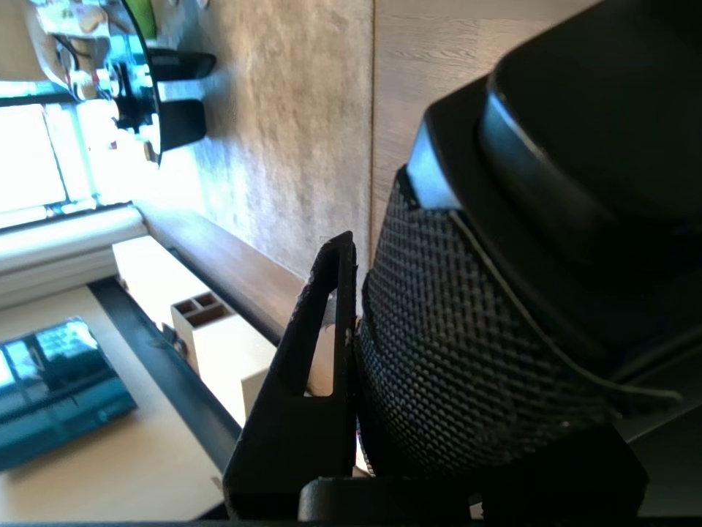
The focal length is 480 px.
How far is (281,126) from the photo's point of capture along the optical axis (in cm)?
219.6

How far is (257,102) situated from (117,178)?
2.431 m

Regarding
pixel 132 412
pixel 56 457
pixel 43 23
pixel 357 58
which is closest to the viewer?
pixel 357 58

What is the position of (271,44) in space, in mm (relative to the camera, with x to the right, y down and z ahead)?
(-350, -965, 2088)

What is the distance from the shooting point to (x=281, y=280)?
8.667 feet

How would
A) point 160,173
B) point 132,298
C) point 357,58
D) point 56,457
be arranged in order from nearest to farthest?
point 357,58 → point 56,457 → point 160,173 → point 132,298

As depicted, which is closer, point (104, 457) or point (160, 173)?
point (104, 457)

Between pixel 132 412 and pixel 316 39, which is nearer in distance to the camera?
pixel 316 39

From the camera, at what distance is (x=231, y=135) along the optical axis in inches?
101.39

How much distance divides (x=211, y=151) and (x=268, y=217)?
631mm

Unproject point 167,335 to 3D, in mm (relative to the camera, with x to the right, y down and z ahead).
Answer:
(-1309, 513, 3380)

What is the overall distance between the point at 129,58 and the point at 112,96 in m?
0.225

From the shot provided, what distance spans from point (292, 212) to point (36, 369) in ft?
6.969

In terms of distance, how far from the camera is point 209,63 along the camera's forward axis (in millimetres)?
2501

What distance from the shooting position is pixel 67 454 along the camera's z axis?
2675 mm

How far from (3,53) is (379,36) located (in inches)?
101.12

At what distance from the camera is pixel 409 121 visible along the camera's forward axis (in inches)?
63.41

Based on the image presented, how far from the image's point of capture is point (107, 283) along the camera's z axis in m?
4.066

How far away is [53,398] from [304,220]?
6.615 ft

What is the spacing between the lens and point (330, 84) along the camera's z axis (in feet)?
6.106

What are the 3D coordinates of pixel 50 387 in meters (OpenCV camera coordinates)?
(-1.883, 0.778, 2.964)

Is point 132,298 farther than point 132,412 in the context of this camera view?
Yes

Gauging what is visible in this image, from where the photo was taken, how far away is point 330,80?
1863mm
